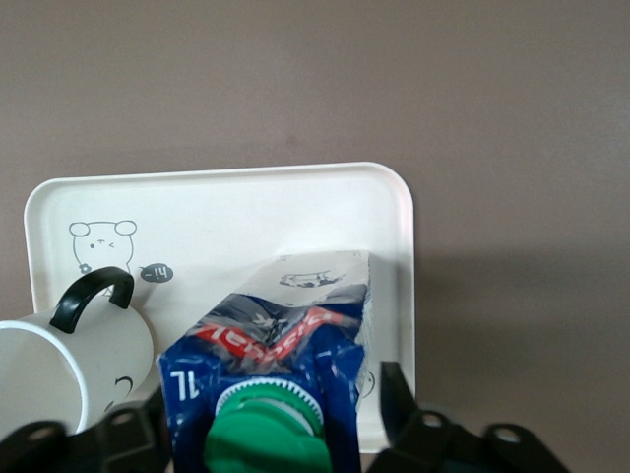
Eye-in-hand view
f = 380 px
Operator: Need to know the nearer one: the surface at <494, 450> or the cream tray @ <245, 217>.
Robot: the surface at <494, 450>
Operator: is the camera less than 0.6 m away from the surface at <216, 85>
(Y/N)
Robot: Y
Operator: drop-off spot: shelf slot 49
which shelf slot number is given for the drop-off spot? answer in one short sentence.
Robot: the drop-off spot is shelf slot 49.
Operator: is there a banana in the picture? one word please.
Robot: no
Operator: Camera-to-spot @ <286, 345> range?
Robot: 0.116 m
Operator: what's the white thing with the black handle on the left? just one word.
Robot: mug
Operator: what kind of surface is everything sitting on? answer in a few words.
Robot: a plain brownish-grey surface
